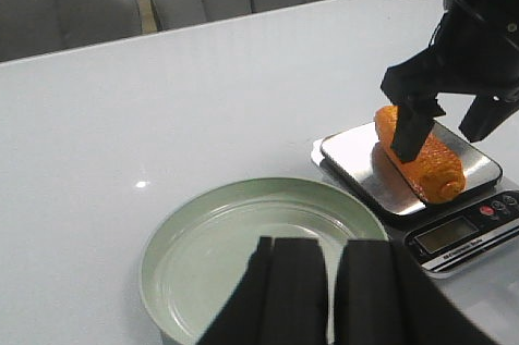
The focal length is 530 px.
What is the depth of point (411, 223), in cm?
46.0
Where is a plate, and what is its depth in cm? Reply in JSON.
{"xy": [198, 250], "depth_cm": 45.1}
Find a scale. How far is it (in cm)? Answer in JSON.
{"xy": [446, 234], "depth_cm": 45.4}
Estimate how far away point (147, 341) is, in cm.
38.9
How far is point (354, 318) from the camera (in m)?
0.089
